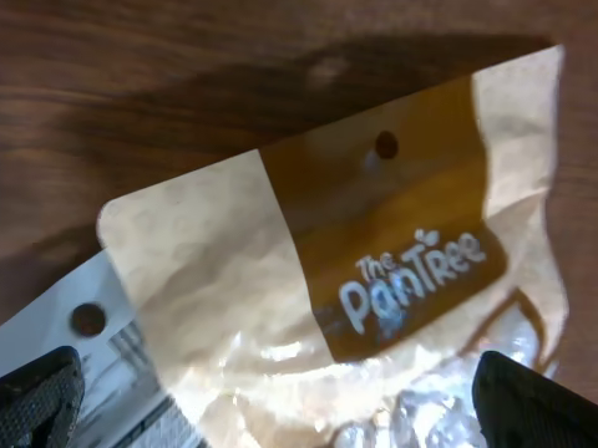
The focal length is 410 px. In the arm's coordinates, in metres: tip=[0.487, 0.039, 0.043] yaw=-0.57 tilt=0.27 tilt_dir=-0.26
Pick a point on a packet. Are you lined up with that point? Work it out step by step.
Packet: pixel (325, 260)
Where the gripper would land: (262, 334)
Gap right in the image: about 0.020 m
Gap up in the image: about 0.017 m
Image right, in the arm's axes = (cos(yaw), sin(yaw)) = (cos(-0.57), sin(-0.57)) = (0.842, -0.540)
Image up, in the arm's axes = (-sin(yaw), cos(yaw)) = (0.540, 0.842)
Move = gap right * image right + gap up * image up = 0.020 * (0.842, -0.540) + 0.017 * (0.540, 0.842) = (0.026, 0.004) m
Target = tip + move = (0.487, 0.039) + (0.026, 0.004) = (0.513, 0.043) m
Length of the move = sqrt(0.026^2 + 0.004^2) = 0.026 m
Lined up (within 0.02 m)? 0.026 >= 0.02, so no
